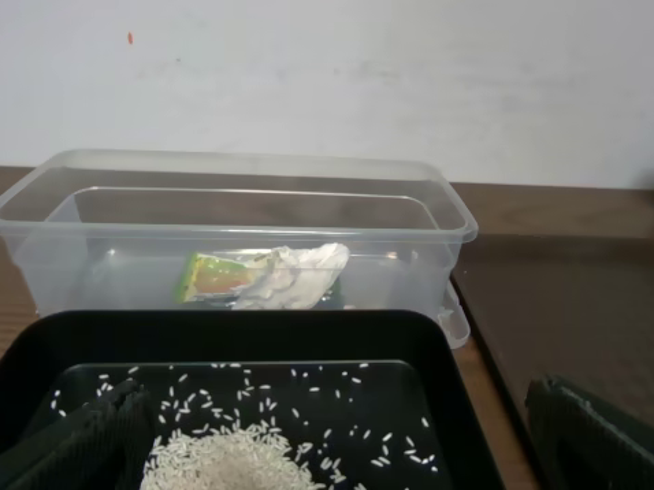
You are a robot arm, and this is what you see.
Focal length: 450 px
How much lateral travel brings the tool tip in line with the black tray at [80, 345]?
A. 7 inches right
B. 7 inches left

B

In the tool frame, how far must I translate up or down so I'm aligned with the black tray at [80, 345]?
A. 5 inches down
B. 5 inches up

A

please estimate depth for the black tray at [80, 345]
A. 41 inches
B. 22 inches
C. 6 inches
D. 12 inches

D

